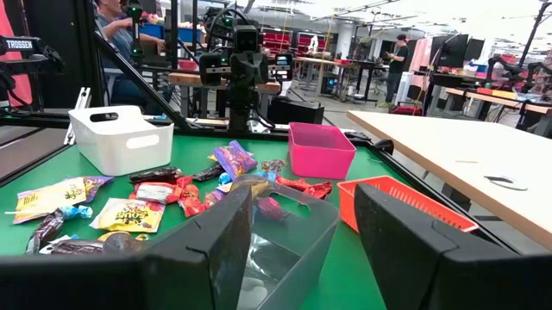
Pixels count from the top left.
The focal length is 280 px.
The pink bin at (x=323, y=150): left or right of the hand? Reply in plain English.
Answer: Relative to the end effector, the pink bin at (x=323, y=150) falls on the right.
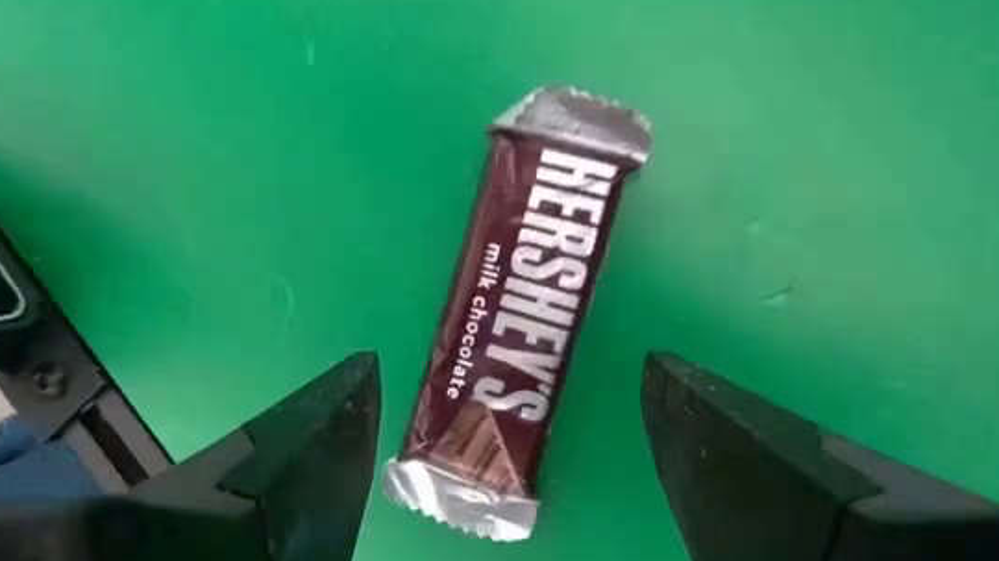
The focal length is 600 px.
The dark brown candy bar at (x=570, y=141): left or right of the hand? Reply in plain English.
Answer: Relative to the end effector, the dark brown candy bar at (x=570, y=141) falls on the right.
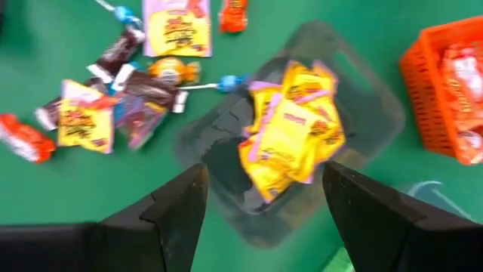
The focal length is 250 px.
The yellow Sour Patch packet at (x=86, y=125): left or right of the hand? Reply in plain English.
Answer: Relative to the end effector, the yellow Sour Patch packet at (x=86, y=125) falls on the left.
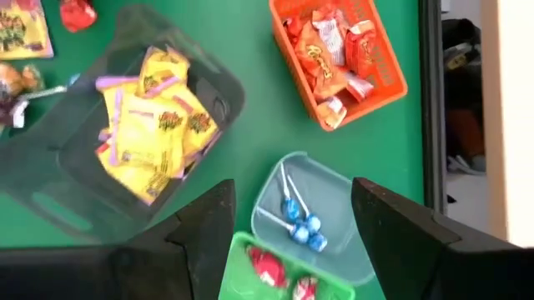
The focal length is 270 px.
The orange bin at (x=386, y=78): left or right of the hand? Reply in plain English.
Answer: Relative to the end effector, the orange bin at (x=386, y=78) falls on the right.
